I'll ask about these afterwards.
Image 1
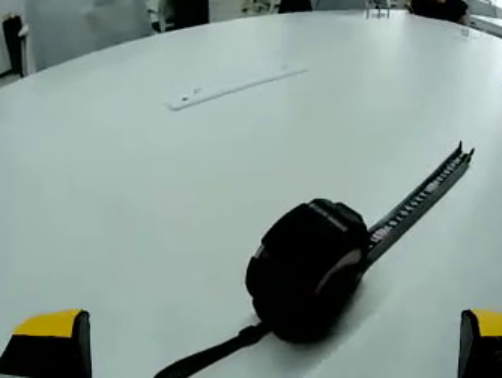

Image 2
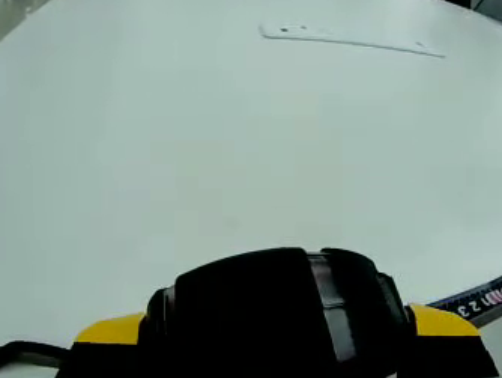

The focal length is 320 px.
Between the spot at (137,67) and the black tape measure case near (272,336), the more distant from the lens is the spot at (137,67).
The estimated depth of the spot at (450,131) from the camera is 0.274 m.
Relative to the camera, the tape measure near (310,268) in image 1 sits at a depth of 0.166 m.
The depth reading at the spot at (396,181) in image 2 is 0.220 m.
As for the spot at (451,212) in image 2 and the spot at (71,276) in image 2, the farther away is the spot at (451,212) in image 2.
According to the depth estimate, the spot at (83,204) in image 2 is 0.189 m from the camera.
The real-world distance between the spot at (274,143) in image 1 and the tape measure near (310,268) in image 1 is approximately 0.259 m.
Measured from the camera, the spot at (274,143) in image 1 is 0.404 m away.
